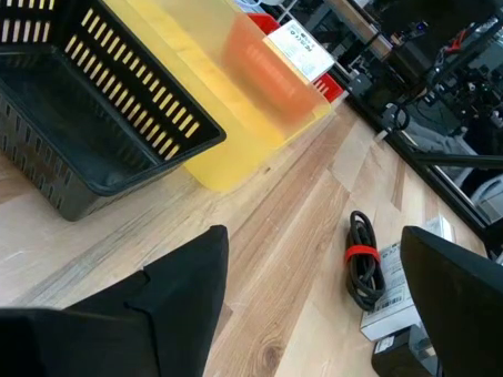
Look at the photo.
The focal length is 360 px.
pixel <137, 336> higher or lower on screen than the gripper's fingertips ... lower
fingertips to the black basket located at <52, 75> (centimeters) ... 25.1
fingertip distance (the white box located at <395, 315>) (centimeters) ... 21.5
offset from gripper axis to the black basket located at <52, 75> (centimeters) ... left: 18.0, up: 3.9
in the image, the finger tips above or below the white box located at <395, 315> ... above
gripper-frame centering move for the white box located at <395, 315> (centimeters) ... right: 7.8, down: 14.5
